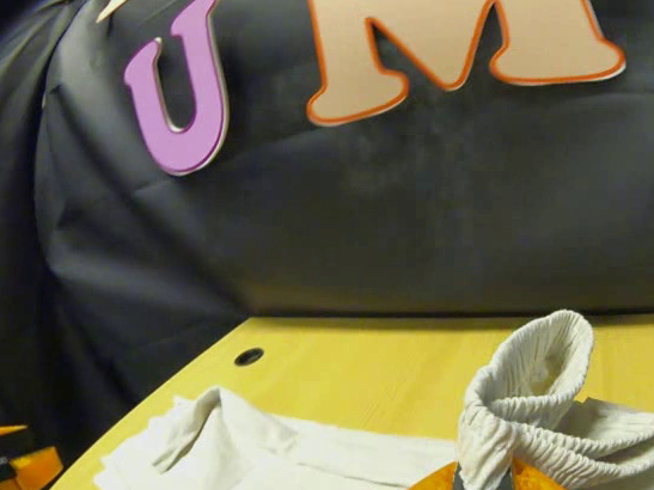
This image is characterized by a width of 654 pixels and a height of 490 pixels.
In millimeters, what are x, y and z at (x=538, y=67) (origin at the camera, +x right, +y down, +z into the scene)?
(218, -252, 362)

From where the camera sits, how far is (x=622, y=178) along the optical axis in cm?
35.4

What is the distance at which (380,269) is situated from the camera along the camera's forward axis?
23.23 inches

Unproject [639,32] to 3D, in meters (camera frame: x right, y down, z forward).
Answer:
(0.317, -0.321, 0.282)

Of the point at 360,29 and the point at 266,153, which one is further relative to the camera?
the point at 266,153

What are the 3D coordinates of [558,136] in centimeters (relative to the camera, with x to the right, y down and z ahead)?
(25.8, -15.9, 38.2)

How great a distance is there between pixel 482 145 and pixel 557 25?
0.669ft

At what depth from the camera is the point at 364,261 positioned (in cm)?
60.0

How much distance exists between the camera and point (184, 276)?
87.2 centimetres

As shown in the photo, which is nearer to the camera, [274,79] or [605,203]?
[605,203]

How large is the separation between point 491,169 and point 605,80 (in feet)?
0.639

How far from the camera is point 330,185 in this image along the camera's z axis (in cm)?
57.4

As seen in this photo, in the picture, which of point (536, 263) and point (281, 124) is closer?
point (536, 263)

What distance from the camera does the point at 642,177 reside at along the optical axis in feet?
1.109

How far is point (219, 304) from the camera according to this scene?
0.878 m

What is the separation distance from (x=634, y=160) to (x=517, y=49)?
211 millimetres

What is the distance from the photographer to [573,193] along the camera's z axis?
0.395 metres

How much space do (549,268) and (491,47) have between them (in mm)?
344

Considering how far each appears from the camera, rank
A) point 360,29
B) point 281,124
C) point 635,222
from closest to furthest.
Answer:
1. point 635,222
2. point 360,29
3. point 281,124

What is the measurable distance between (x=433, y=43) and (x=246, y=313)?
678 millimetres

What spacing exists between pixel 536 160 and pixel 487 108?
0.318 ft

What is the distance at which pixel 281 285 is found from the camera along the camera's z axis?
71.7cm

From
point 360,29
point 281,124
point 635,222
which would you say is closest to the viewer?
point 635,222
